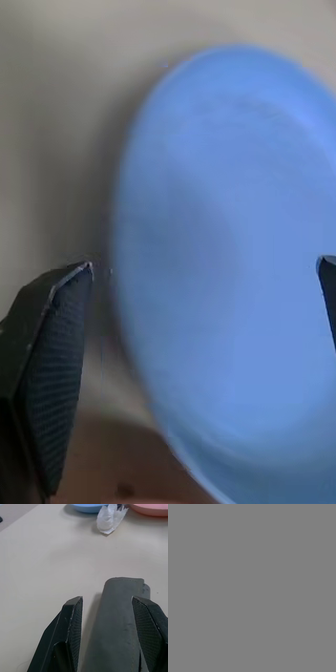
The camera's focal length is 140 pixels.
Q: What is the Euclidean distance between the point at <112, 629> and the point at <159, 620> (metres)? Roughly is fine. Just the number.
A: 0.08
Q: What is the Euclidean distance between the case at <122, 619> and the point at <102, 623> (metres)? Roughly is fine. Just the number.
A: 0.02
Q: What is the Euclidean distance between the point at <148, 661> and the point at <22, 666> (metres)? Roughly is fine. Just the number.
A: 0.14
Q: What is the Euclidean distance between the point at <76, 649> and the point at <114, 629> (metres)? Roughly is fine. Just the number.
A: 0.07
